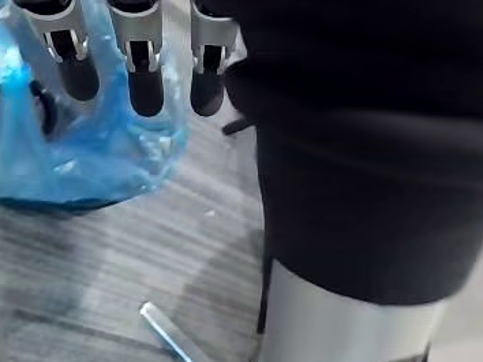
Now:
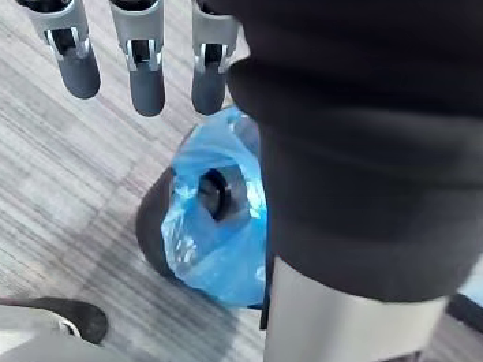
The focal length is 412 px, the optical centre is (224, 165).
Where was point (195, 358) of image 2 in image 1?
[69, 281]
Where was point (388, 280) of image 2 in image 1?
on the gripper
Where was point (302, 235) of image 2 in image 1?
on the gripper
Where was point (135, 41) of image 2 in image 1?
on the gripper
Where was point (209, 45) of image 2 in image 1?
on the gripper
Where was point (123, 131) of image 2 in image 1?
out of view
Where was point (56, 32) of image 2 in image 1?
on the gripper
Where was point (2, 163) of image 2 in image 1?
out of view
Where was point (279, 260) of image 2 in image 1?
on the gripper
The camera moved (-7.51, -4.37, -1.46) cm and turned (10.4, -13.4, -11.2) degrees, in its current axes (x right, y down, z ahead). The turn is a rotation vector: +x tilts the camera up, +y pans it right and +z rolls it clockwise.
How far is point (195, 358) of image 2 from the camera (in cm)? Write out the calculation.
Match in image 1: (69, 281)
Lens distortion: small
Corrected for the turn = (69, 281) rotated by (-10.4, 13.4, 11.2) degrees = (139, 332)
Disparity in x = 139 − 195 = -56 px
Pixels from centre = 139 − 224 = -85 px
Depth = (focal length × move right − pixels from centre × move ahead) ÷ disparity = (412 × (-7.51) − (-85) × (-1.46)) ÷ (-56) = (-3094.12 − 124.1) ÷ (-56) = -3218.22 ÷ (-56) = 57.5 cm
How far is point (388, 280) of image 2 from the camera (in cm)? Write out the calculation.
Match in image 1: it moves with the camera, so can't triangulate
Depth by eye ≈ 6.2 cm
